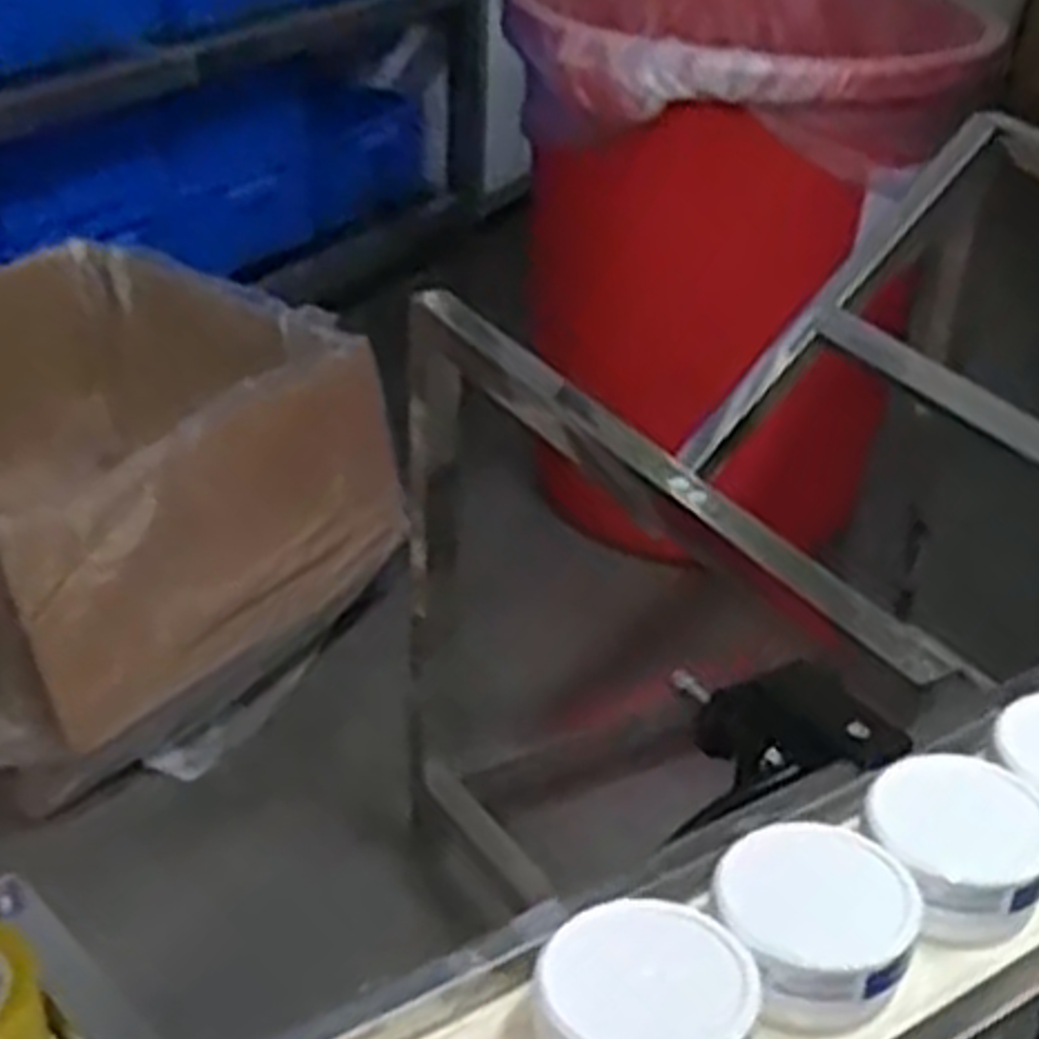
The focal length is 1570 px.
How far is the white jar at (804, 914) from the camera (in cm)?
58.3
